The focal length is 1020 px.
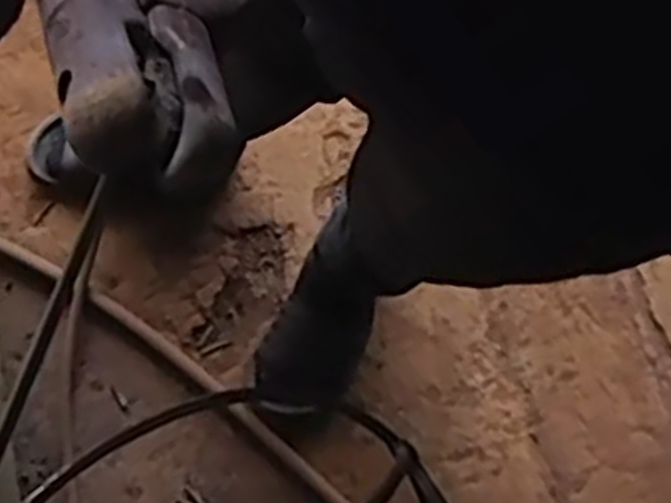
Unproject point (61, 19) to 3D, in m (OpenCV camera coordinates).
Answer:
(-0.067, -0.056, 0.238)

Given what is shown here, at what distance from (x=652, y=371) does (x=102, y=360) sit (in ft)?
2.128

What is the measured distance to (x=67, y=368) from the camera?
1.166 metres

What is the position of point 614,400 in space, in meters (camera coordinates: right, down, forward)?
(0.320, 0.167, 1.288)

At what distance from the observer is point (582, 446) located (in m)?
1.267

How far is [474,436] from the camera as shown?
123.6 cm

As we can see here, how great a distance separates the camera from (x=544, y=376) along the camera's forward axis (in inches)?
50.07

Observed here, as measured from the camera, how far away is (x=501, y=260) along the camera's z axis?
0.656 m

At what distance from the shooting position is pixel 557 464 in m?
1.255

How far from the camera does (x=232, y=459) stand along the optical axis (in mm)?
1194

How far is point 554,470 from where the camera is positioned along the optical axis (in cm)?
125.1

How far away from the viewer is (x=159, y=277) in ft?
3.929

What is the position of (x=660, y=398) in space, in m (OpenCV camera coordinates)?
(0.372, 0.164, 1.292)
